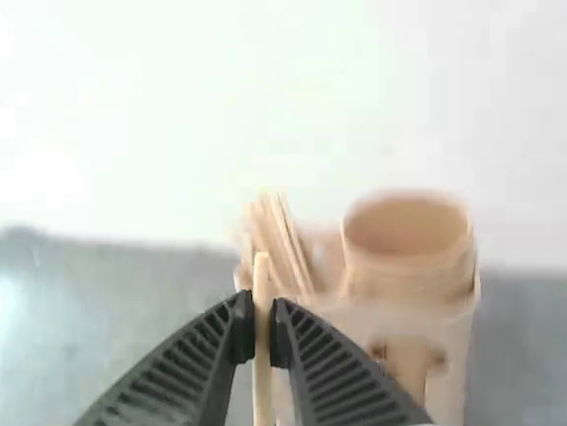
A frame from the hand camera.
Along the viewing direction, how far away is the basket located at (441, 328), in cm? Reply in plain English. Maybe 25.2 centimeters.
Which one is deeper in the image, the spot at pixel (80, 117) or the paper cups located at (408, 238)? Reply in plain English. My answer is the spot at pixel (80, 117).
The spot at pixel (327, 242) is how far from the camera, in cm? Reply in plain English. Close to 33.2 centimeters.
